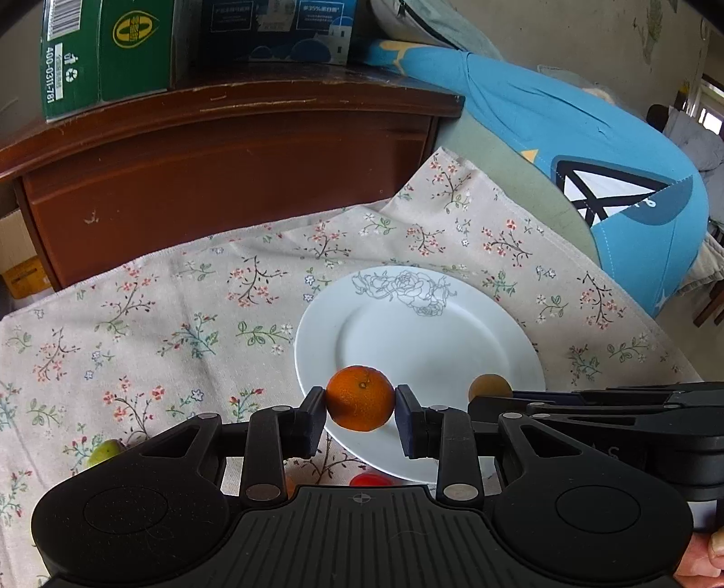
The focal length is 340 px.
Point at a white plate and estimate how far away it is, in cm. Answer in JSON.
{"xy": [423, 327], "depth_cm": 28.4}
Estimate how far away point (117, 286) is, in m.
0.252
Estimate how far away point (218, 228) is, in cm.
30.9
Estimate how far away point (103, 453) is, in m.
0.144
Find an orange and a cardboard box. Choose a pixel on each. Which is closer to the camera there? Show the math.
Orange: pixel (360, 396), depth: about 13.7 cm
Cardboard box: pixel (312, 31), depth: about 35.6 cm
Comparison: 13.7 < 35.6
Answer: orange
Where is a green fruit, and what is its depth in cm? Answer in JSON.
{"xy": [109, 448], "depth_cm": 14.8}
